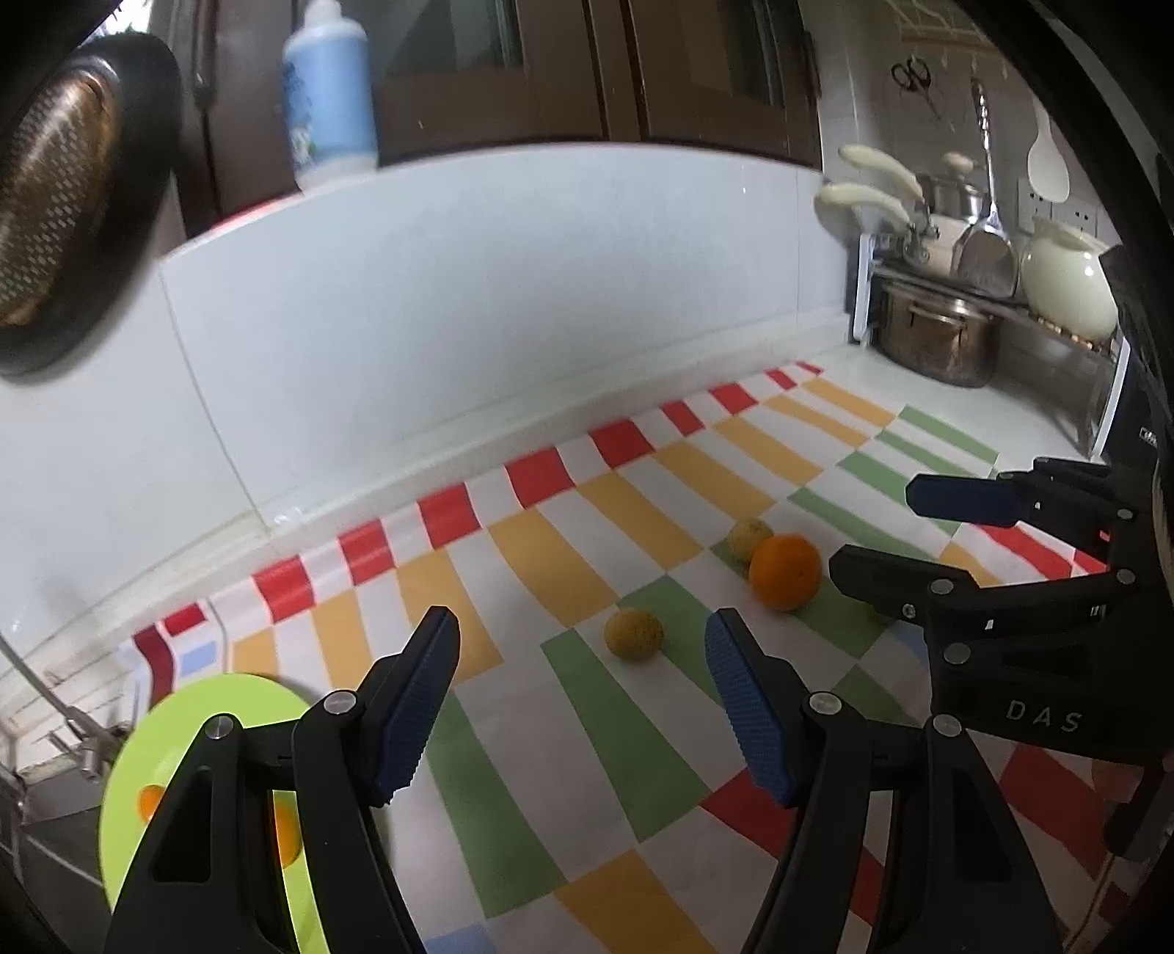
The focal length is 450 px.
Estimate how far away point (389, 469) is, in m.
0.300
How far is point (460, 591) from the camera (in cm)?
26.3
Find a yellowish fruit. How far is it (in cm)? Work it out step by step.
Pixel: (633, 634)
Edge pixels: (614, 654), (653, 614)
Size in pixels = sqrt((653 - 614)^2 + (654 - 614)^2) = 56 px
True size ≈ 2.7 cm
Depth = focal length * true size / size in pixels = 450 * 2.7 / 56 = 21.7 cm
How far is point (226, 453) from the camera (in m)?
0.228
